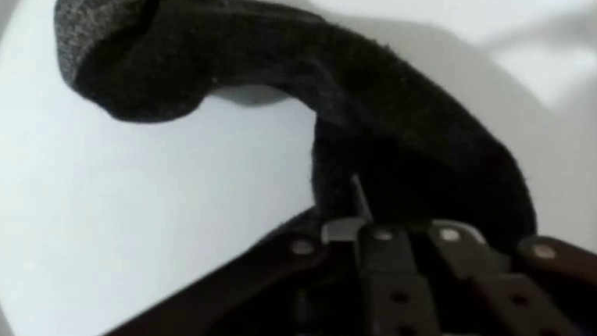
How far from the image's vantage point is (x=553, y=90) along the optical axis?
23.3cm

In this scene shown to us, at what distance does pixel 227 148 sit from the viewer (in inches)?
8.41

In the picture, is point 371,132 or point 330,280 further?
point 371,132

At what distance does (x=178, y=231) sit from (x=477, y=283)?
130 millimetres

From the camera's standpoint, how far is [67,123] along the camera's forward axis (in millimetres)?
203

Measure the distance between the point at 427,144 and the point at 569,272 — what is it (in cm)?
5.1

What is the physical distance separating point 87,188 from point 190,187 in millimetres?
36

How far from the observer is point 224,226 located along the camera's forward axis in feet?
0.701

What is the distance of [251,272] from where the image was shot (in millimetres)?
111

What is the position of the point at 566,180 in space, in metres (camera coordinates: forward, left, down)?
(0.235, -0.108, 0.005)

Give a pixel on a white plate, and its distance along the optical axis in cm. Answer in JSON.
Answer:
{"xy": [98, 234], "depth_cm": 20.5}

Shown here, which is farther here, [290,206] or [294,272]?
[290,206]

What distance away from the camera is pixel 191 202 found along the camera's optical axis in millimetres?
211

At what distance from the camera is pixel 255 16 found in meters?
0.142

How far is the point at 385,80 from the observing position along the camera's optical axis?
150 millimetres

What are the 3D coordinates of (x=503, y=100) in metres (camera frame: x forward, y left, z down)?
(0.232, -0.082, -0.027)

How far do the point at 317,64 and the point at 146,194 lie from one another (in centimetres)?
9.3

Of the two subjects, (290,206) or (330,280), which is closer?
(330,280)

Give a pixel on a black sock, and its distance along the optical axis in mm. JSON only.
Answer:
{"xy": [293, 47], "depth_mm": 145}
